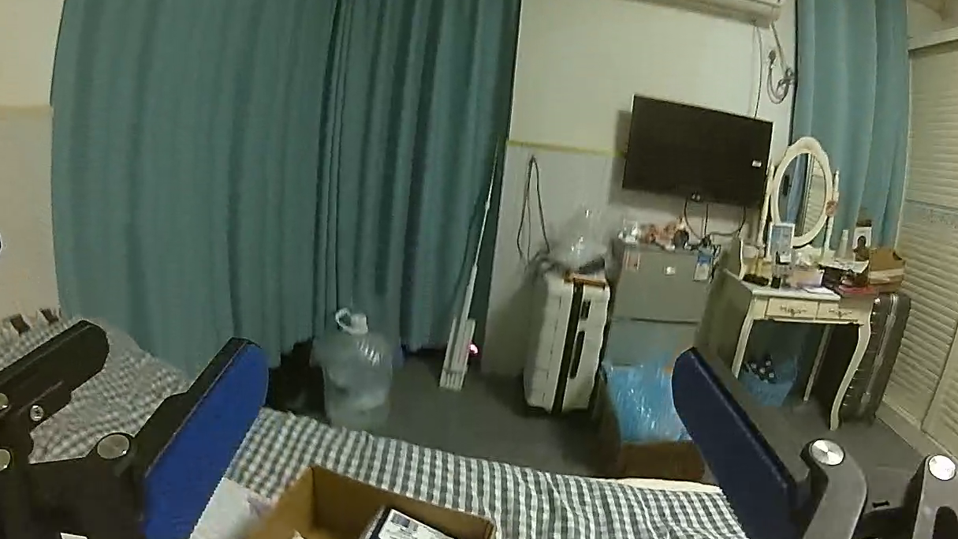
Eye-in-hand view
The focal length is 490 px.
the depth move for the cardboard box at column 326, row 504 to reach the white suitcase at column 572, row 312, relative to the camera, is farther
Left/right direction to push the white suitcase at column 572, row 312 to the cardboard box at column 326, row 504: left.
